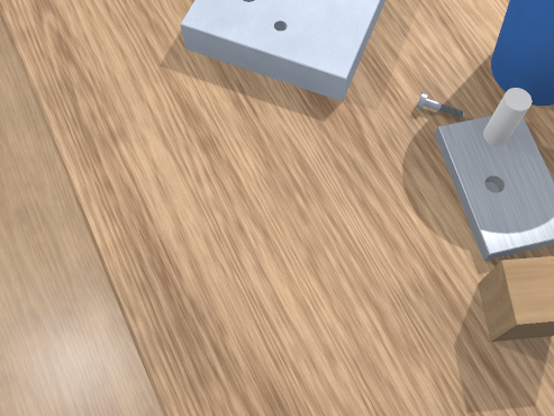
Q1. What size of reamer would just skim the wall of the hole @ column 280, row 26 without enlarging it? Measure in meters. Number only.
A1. 0.007

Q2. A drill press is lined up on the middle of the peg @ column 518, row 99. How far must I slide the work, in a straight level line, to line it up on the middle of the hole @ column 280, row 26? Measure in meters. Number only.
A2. 0.131

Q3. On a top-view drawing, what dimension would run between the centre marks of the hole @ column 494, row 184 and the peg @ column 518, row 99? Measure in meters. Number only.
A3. 0.030

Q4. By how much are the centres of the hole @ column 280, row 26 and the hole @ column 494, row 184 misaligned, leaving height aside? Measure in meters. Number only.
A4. 0.144

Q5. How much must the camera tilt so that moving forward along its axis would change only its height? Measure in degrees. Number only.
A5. 25

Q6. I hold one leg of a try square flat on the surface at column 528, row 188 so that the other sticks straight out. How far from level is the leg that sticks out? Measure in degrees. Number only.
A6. 90

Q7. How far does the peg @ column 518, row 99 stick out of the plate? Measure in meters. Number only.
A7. 0.032

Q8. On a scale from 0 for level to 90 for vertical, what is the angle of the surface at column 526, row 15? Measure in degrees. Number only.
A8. 84

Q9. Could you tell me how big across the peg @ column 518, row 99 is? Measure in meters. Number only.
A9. 0.014

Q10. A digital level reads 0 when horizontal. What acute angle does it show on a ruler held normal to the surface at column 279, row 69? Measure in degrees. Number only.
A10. 0

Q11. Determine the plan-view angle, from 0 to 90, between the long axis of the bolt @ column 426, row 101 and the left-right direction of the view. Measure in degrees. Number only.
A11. 23

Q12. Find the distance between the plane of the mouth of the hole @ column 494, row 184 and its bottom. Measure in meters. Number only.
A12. 0.007

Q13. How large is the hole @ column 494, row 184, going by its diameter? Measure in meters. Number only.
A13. 0.010

